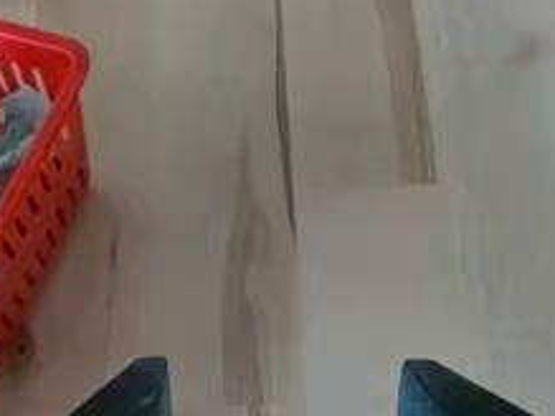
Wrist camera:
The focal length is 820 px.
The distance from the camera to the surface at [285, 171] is 256 mm.
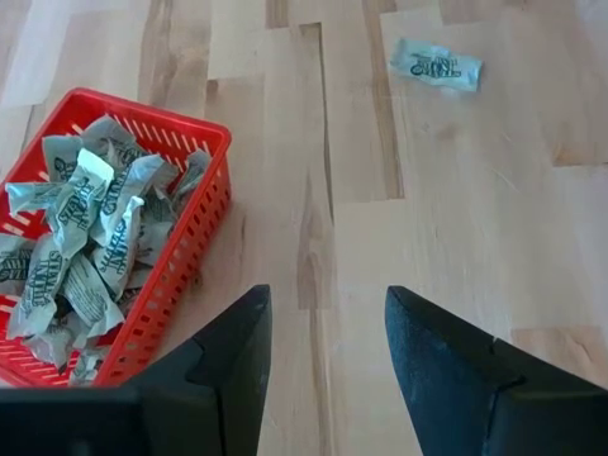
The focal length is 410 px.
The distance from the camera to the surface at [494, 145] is 254 mm.
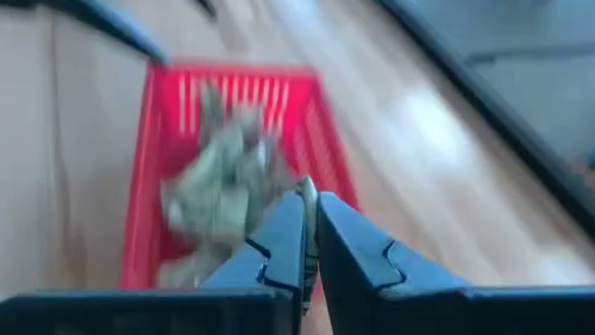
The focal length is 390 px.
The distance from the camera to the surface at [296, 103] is 273 mm.
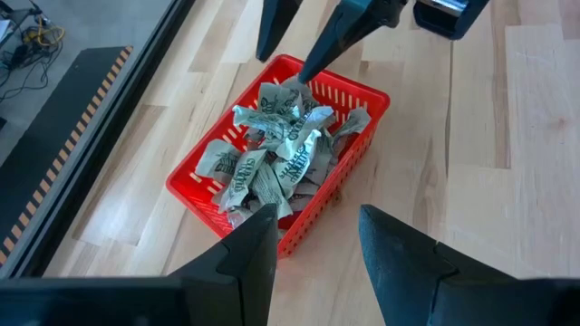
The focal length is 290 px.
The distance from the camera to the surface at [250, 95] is 254 mm.
